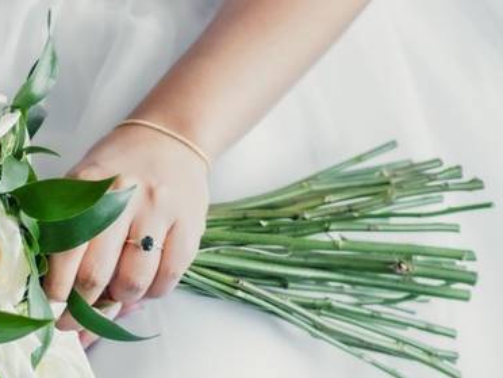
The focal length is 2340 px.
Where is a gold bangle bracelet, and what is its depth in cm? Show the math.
Position in the image: (172, 136)
Opposite edges: (126, 118), (210, 157)
Apparent size = sqrt((210 - 126)**2 + (157 - 118)**2) = 93 px
True size ~ 6.1 cm
Distance from the camera = focal length * true size / apparent size = 2340 * 6.1 / 93 = 153.5 cm
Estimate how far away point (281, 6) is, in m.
1.575
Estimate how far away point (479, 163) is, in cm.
167.6
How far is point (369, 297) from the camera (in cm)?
155.4
